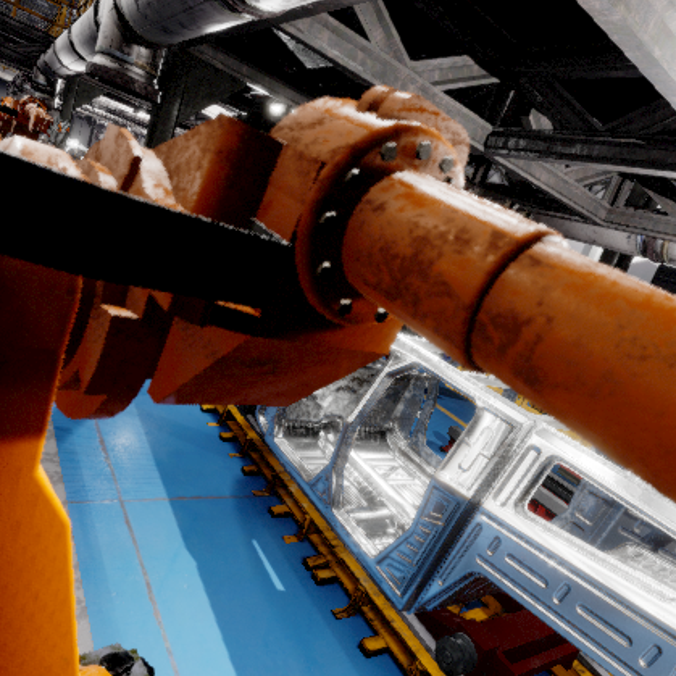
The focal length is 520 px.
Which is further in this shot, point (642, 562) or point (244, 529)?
point (244, 529)

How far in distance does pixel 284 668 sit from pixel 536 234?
3.21 m

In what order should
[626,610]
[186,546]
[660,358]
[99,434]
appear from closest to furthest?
[660,358], [626,610], [186,546], [99,434]

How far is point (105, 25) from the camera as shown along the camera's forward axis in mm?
4291

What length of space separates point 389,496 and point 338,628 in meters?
1.25

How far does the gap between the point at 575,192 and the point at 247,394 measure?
507 cm

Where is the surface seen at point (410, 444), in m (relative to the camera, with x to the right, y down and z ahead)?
(0.80, 1.17, 5.54)

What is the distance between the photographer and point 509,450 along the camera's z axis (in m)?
2.68

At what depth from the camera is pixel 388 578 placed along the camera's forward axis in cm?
305

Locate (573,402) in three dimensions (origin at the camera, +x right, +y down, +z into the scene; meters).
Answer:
(0.19, 0.05, 0.40)

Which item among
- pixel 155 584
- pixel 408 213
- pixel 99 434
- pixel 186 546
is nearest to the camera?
pixel 408 213

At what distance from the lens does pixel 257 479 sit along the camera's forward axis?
4847 mm

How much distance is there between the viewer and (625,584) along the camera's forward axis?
2008mm

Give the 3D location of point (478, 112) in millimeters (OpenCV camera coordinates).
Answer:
(1639, -2602, 6000)

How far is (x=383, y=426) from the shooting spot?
18.8ft

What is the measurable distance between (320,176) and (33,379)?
0.43 metres

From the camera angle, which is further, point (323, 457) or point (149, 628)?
point (323, 457)

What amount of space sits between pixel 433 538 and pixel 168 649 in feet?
5.17

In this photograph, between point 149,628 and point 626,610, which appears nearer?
point 626,610

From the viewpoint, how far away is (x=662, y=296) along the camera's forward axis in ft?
1.30

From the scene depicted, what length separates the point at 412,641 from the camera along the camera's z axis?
3138 mm

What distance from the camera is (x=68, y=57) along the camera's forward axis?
23.5 feet

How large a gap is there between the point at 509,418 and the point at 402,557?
3.42 ft
